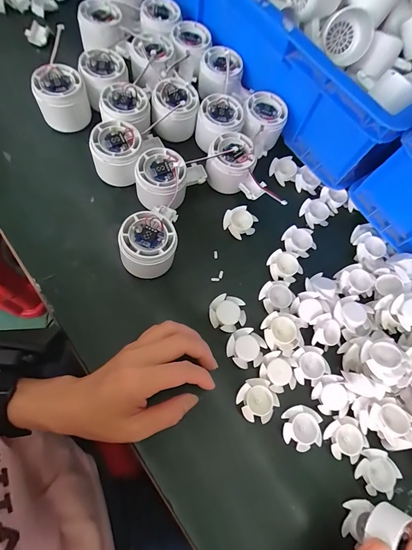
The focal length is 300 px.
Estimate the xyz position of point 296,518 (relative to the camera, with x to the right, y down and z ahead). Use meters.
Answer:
(0.088, 0.237, 0.291)

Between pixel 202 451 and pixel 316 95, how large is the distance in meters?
0.412

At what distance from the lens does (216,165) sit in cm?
35.0

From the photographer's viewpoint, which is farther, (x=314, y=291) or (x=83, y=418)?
(x=314, y=291)

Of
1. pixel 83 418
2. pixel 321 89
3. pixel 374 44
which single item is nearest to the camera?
pixel 83 418

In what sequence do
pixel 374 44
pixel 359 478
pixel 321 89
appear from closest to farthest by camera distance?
1. pixel 359 478
2. pixel 321 89
3. pixel 374 44

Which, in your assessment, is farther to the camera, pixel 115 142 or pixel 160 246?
pixel 115 142

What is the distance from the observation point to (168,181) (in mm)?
328

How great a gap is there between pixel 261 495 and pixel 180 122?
16.90 inches

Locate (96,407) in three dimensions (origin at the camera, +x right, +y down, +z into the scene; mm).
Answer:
(-90, 108, 244)

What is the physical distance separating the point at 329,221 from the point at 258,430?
0.887ft

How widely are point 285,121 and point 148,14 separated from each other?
11.14 inches

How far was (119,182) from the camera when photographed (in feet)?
1.186

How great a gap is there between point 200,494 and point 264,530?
0.228 ft

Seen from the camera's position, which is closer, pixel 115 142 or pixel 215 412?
pixel 215 412

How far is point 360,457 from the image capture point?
298 mm

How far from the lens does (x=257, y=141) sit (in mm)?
390

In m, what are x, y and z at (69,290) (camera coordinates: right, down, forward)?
(-0.148, 0.017, 0.325)

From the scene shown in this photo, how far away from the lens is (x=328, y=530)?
0.284m

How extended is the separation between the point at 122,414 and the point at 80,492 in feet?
0.666

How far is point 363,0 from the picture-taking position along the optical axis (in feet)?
1.264

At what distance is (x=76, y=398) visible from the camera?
9.83 inches

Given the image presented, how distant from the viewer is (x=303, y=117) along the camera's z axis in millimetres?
381
